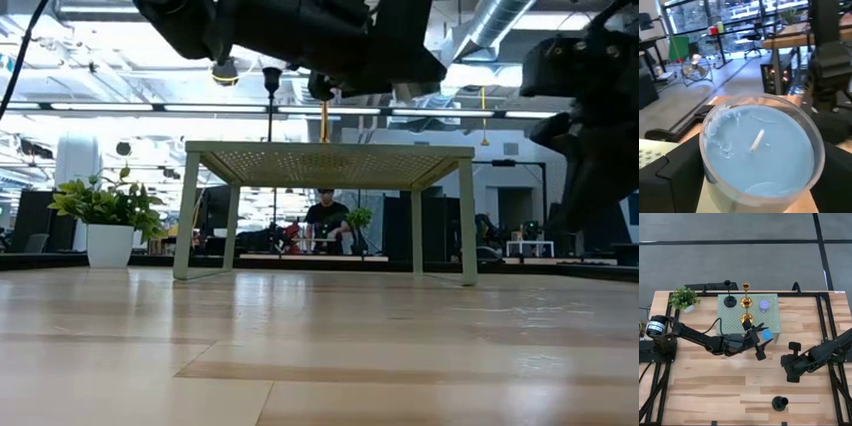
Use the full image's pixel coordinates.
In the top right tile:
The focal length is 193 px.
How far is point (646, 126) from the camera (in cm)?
285.5
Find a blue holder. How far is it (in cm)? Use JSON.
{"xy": [761, 150], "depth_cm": 8.4}
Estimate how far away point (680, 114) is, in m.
3.023
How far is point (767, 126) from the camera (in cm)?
9.1
